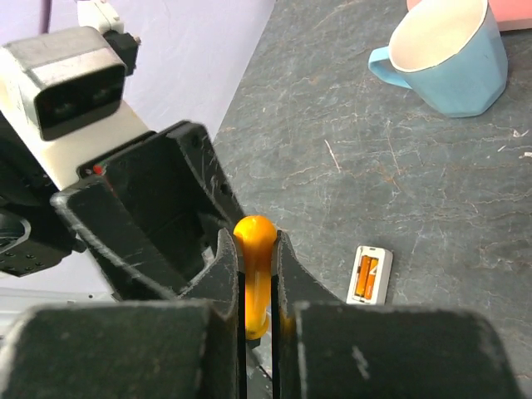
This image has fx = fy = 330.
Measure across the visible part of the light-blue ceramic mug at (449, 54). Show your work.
Physical size: about 11.8 cm
Edge pixels: (407, 15), (496, 97)
Size in pixels = sqrt((496 - 407)^2 + (97 - 15)^2) = 121 px
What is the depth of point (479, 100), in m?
0.31
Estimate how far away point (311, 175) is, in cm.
49.3
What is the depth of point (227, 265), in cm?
11.1
